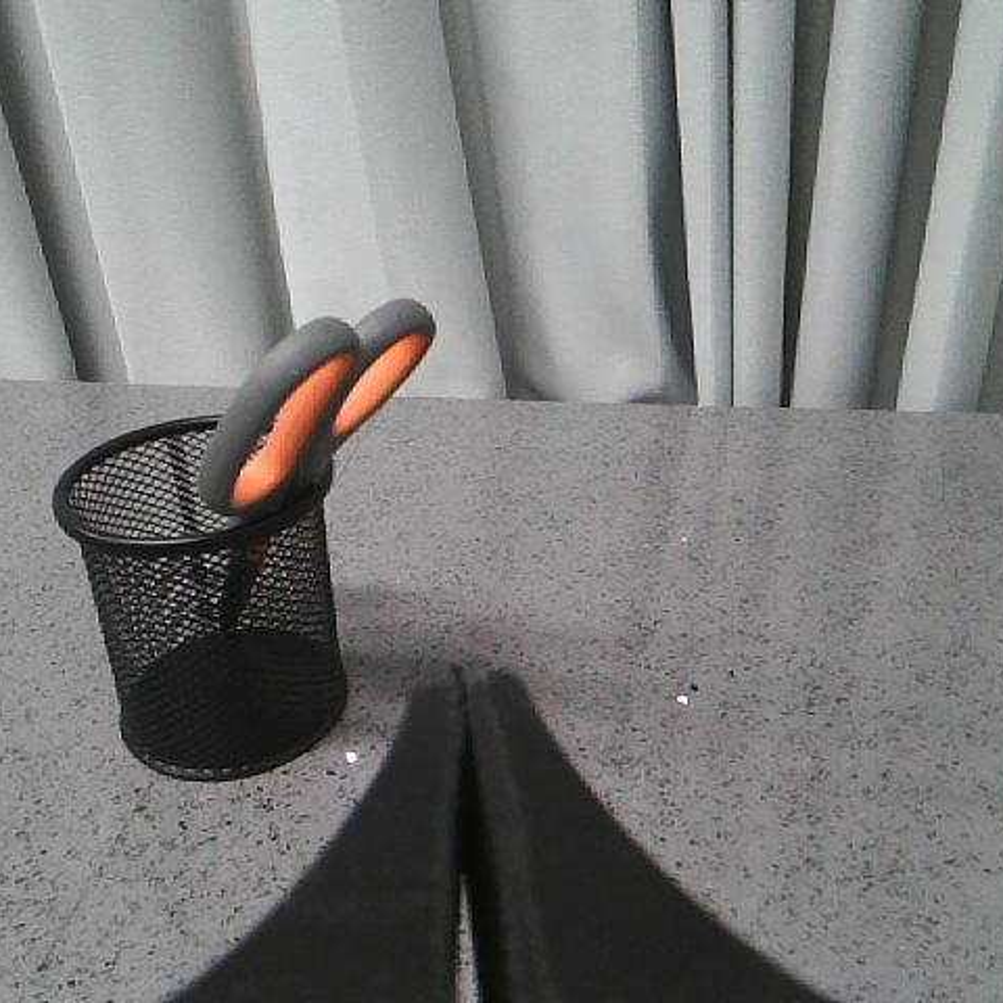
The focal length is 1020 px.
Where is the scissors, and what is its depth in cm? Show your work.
Pixel: (324, 381)
Opposite edges: (218, 511), (390, 301)
Size in pixels = sqrt((390 - 218)^2 + (511 - 301)^2) = 271 px
Physical size: about 7.3 cm
Distance from the camera = focal length * physical size / size in pixels = 1020 * 7.3 / 271 = 27.5 cm
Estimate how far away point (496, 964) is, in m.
0.069
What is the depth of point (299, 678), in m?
0.342
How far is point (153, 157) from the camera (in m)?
0.596
